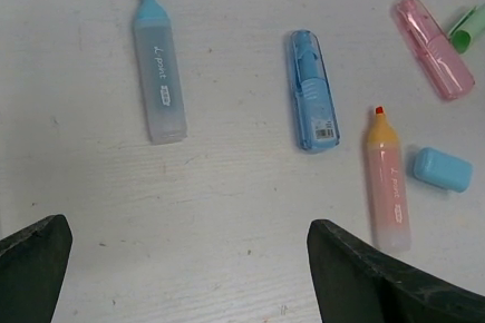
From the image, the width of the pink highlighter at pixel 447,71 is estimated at 24mm.
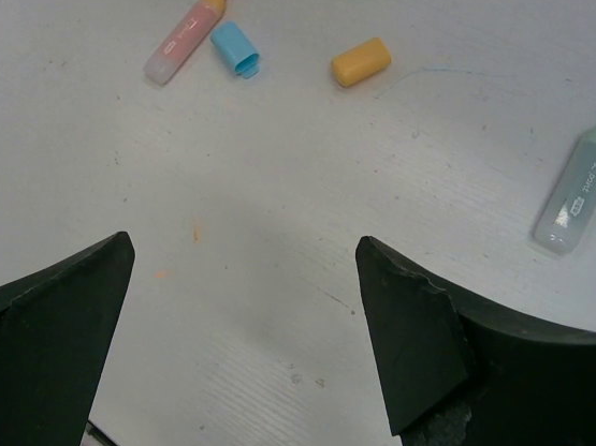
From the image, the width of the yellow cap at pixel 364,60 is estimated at 24mm.
